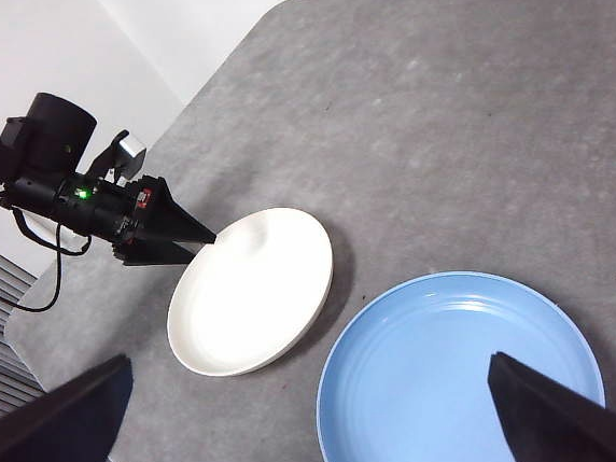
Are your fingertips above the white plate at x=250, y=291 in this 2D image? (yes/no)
no
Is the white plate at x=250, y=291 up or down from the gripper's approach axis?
down
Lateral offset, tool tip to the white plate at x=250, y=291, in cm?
6.4 centimetres to the left
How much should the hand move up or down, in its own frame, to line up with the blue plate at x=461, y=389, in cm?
15.1 centimetres down
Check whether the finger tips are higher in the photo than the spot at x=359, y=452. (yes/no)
yes
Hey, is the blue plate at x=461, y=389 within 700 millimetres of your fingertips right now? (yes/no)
yes
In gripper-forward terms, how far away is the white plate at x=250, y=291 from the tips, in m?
approx. 0.365 metres
